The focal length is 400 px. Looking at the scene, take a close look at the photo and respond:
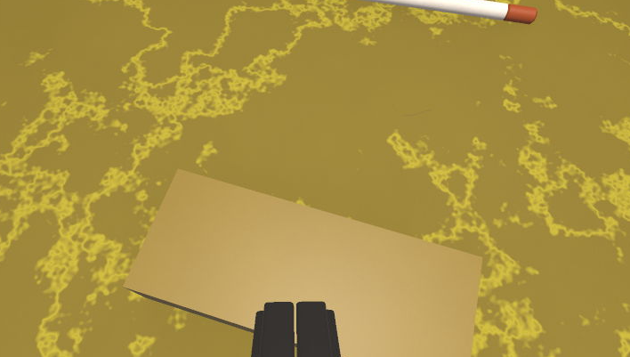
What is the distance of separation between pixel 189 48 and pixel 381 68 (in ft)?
0.28

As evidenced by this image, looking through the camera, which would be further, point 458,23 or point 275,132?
point 458,23

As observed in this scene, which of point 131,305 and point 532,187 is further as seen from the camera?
point 532,187

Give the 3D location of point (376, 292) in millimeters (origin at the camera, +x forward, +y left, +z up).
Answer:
(121, -18, -34)

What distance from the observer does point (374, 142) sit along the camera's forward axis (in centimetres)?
16.7

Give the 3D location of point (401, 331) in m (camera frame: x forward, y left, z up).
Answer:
(0.116, -0.025, -0.044)

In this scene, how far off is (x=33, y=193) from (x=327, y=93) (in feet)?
0.40

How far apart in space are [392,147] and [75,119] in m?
0.13

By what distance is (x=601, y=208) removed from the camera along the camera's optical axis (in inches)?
6.35

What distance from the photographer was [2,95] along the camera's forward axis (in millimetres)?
165

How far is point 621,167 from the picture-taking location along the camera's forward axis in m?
0.17

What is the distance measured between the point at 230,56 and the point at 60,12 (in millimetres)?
85

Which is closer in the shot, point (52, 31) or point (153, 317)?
point (153, 317)

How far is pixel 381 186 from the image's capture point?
0.16 m

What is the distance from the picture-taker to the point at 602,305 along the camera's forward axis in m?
0.14

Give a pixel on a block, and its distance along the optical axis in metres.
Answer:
(314, 257), 0.124 metres

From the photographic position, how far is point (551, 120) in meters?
0.18

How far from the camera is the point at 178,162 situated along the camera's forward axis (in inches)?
6.19
